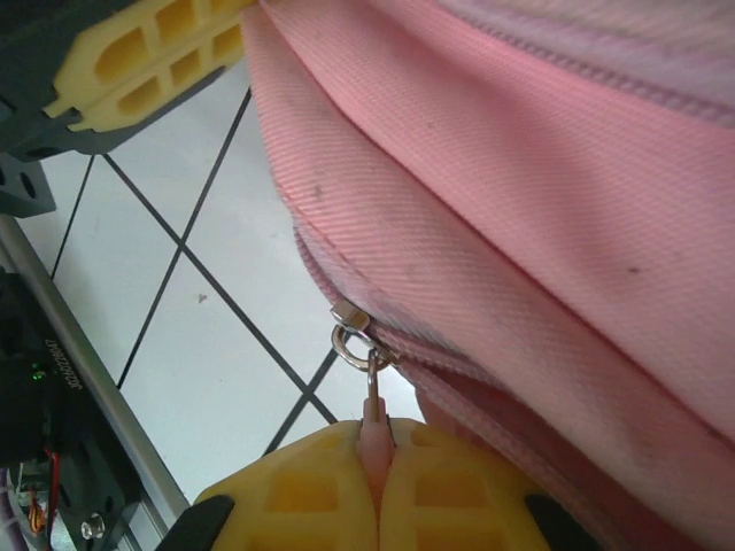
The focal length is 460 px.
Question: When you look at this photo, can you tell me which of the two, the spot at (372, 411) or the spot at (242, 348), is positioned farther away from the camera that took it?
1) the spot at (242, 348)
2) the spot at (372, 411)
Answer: 1)

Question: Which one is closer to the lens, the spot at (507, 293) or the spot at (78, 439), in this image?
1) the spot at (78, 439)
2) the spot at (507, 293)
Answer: 2)

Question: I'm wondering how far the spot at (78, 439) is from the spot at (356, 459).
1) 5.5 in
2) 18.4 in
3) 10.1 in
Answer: 3)

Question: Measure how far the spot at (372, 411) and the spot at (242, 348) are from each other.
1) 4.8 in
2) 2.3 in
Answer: 1)

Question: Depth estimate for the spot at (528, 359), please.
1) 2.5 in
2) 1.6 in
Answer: 1)

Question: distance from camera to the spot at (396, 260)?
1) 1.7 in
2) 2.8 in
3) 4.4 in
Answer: 2)

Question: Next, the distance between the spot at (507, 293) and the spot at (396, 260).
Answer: 0.7 in.

